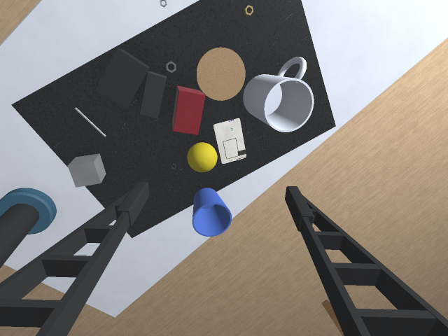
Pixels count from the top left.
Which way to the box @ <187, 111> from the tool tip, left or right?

left

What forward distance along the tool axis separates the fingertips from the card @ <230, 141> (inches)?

13.4 inches

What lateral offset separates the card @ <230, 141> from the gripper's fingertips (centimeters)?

1.4 centimeters to the right

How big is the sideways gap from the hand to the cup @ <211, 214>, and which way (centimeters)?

2.6 centimeters to the left

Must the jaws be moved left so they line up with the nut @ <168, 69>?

yep

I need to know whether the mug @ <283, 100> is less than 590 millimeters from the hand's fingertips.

yep

